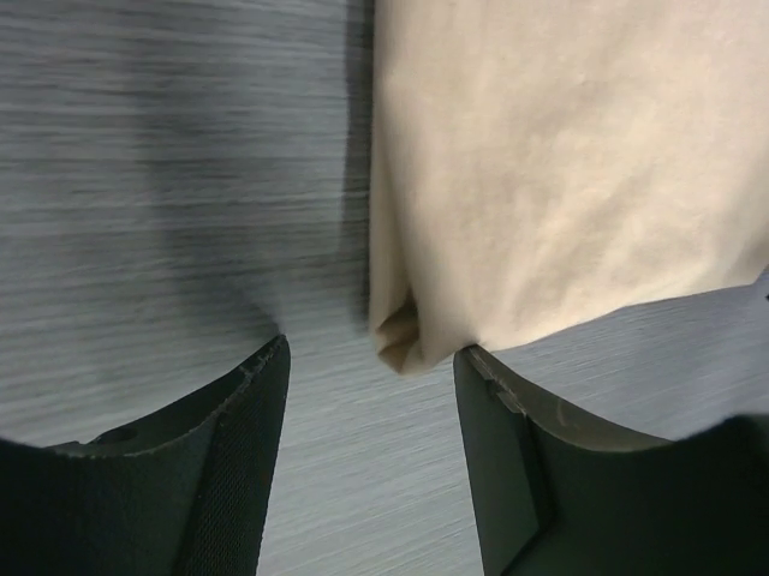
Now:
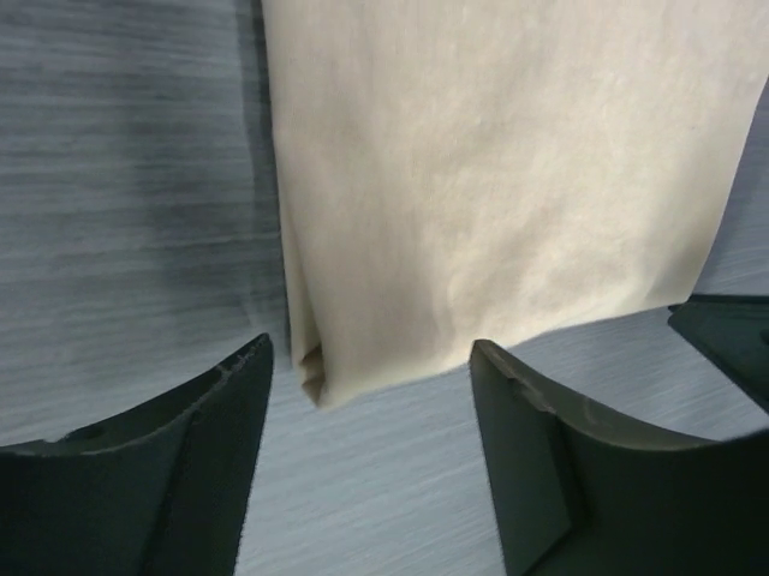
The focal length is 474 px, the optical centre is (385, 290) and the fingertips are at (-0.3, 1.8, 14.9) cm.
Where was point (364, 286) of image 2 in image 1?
[458, 252]
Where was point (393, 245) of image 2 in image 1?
[488, 209]
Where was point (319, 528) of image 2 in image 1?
[372, 495]
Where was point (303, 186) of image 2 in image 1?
[408, 141]
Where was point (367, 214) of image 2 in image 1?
[466, 174]
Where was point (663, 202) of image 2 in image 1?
[750, 177]
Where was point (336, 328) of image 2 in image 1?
[430, 293]
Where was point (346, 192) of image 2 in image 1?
[448, 149]
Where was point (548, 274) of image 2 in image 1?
[629, 248]
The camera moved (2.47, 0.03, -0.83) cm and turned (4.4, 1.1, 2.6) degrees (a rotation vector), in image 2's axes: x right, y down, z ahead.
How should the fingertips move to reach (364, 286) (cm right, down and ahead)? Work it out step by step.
In image 1: (458, 252)
Lens distortion: small
Corrected for the turn = (458, 252) rotated by (-4.4, -1.1, -2.6) degrees = (448, 285)
Disparity in x = 448 − 364 = 84 px
Pixels from centre = 448 − 385 = 63 px
Depth = (focal length × move right − pixels from centre × move ahead) / disparity = (474 × 2.47 − 63 × (-0.83)) / 84 = (1170.78 − (-52.29)) / 84 = 1223.07 / 84 = 14.6 cm
Right of the camera = (x − centre x) × depth / focal length = (364 − 385) × 14.6 / 474 = -0.6 cm
Down from the camera = (y − centre y) × depth / focal length = (286 − 290) × 14.6 / 474 = -0.1 cm
From the fingertips = (right, down, depth) − fingertips = (-0.6, -0.1, 14.6) − (-0.3, 1.8, 14.9) = (-0.3, -1.9, -0.3) cm
Between the fingers? maybe
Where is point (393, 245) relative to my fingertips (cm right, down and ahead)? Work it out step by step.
In image 1: (488, 209)
Lens distortion: small
Corrected for the turn = (488, 209) rotated by (-4.4, -1.1, -2.6) degrees = (475, 242)
Disparity in x = 475 − 393 = 82 px
Pixels from centre = 475 − 385 = 90 px
Depth = (focal length × move right − pixels from centre × move ahead) / disparity = (474 × 2.47 − 90 × (-0.83)) / 82 = (1170.78 − (-74.7)) / 82 = 1245.48 / 82 = 15.2 cm
Right of the camera = (x − centre x) × depth / focal length = (393 − 385) × 15.2 / 474 = 0.3 cm
Down from the camera = (y − centre y) × depth / focal length = (245 − 290) × 15.2 / 474 = -1.4 cm
From the fingertips = (right, down, depth) − fingertips = (0.3, -1.4, 15.2) − (-0.3, 1.8, 14.9) = (0.6, -3.2, 0.3) cm
Between the fingers? no
